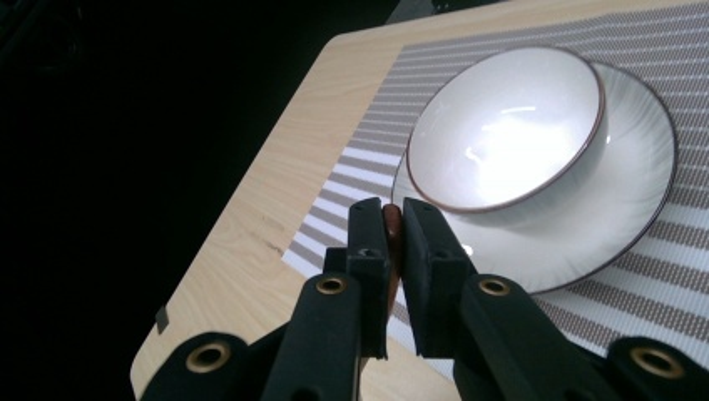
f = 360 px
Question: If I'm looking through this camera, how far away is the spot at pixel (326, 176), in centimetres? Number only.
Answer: 42.9

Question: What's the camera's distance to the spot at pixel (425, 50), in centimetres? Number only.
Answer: 41.9

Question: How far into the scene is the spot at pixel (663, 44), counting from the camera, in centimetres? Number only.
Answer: 24.9

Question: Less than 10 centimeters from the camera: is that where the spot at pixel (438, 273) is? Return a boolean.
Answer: True

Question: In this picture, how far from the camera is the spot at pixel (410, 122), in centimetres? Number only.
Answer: 37.7

